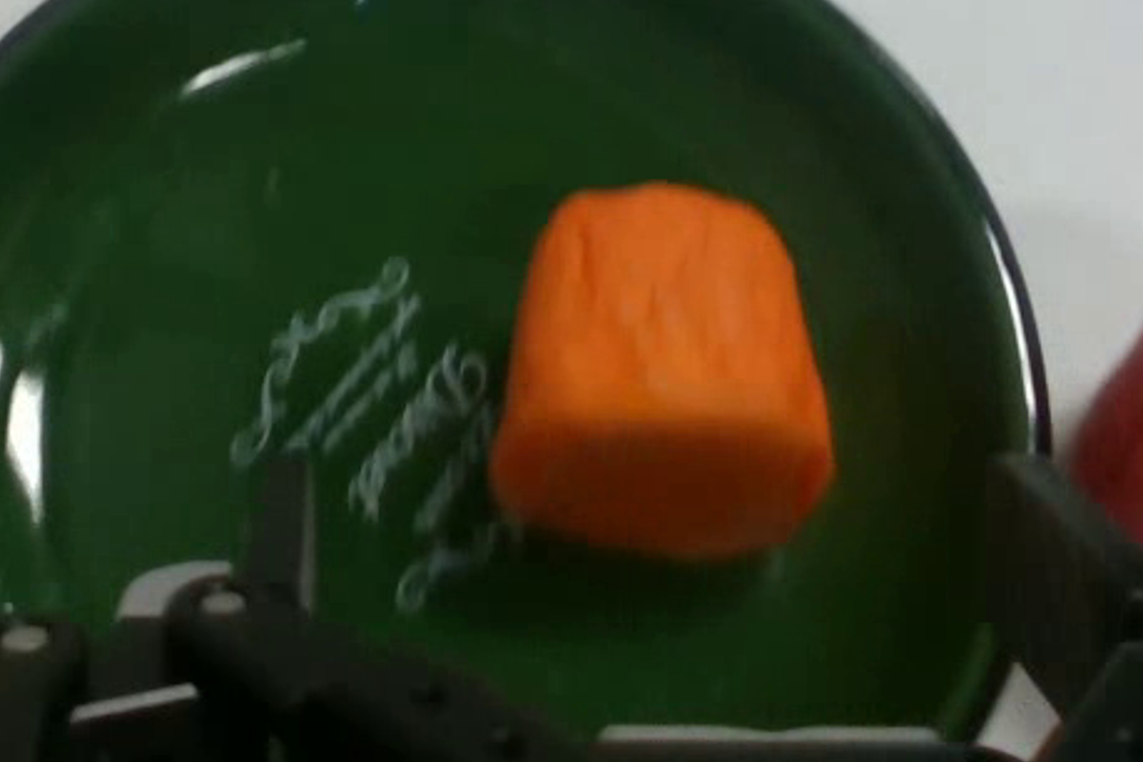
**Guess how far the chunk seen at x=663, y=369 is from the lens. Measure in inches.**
About 9 inches from the camera.

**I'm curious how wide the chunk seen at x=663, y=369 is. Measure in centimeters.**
5 centimeters, roughly.

